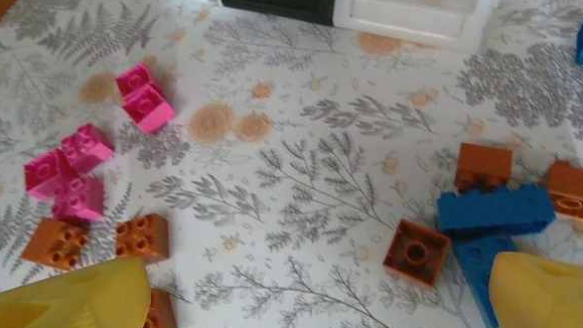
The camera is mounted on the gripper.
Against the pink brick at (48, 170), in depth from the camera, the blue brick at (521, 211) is closer.
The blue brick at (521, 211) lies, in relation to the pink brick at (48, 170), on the right side of it in the image.
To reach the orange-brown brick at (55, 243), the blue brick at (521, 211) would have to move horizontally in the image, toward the left.
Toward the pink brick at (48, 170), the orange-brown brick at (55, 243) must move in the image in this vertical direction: up.
